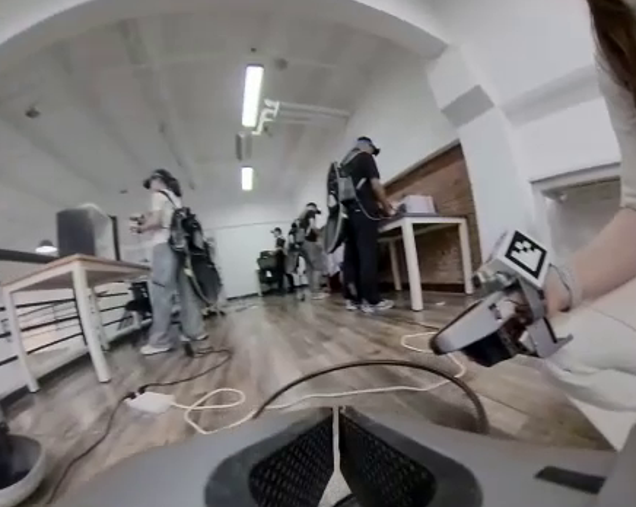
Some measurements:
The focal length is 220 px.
the spot at (404, 319) or the spot at (451, 295) nearer to camera
Answer in a sentence.
That's the spot at (404, 319).
the spot at (423, 144) or the spot at (530, 213) nearer to camera
Answer in a sentence.
That's the spot at (530, 213).
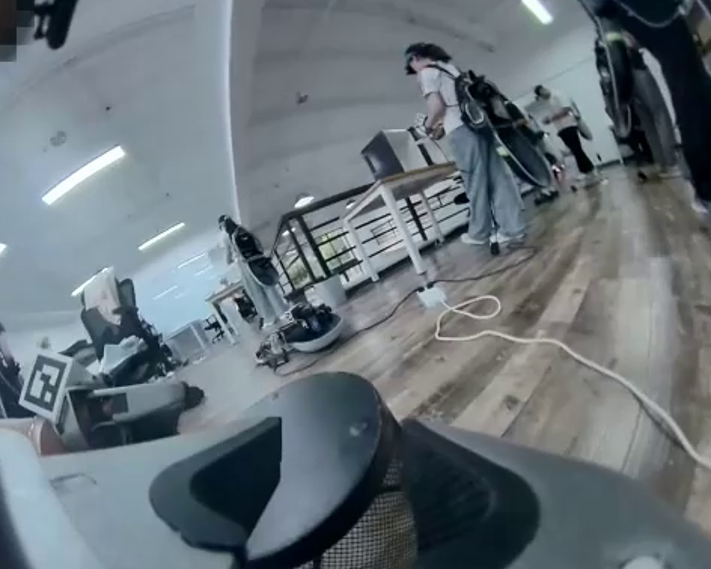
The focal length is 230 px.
the spot at (508, 252) or the spot at (452, 425) nearer to camera
Answer in a sentence.
That's the spot at (452, 425).
the spot at (314, 349) or the spot at (231, 122) nearer to camera
Answer in a sentence.
That's the spot at (314, 349).
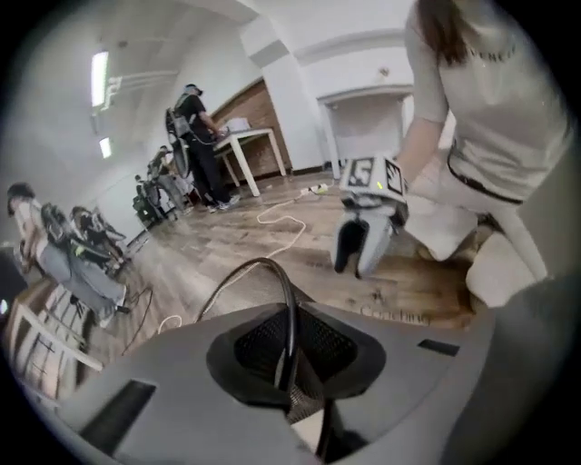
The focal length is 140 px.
the spot at (231, 173) or the spot at (242, 252) nearer to camera
Answer in a sentence.
That's the spot at (242, 252).
the spot at (338, 202) or the spot at (374, 204) nearer to camera
Answer in a sentence.
That's the spot at (374, 204).
